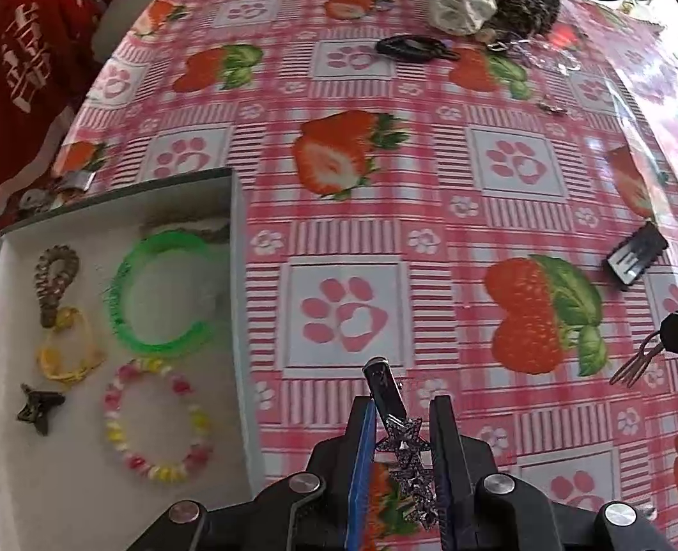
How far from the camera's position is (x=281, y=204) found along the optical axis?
0.847 feet

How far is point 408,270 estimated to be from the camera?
234 mm

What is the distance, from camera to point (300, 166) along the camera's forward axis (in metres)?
0.271

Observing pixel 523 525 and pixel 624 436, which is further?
pixel 624 436

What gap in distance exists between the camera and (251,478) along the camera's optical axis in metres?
0.156

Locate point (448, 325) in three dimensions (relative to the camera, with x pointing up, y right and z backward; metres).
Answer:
(-0.029, 0.062, -0.219)

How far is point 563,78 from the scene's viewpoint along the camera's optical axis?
1.071 ft

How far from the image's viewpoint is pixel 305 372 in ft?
0.690

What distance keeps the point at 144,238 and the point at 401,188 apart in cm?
17.7

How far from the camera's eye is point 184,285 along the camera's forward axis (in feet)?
0.744

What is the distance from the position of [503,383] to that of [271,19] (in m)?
0.425

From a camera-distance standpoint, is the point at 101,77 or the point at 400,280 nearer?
the point at 400,280

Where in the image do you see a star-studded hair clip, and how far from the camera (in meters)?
[408,461], 0.117 meters

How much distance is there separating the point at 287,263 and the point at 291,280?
0.012 meters

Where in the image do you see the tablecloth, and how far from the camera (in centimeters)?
(438,228), 24.7 centimeters

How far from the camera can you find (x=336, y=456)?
9.1 cm

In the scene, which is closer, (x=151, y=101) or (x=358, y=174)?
(x=358, y=174)

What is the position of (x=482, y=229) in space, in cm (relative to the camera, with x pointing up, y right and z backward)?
(3.1, 9.3, -24.6)

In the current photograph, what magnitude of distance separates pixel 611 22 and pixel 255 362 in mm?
667
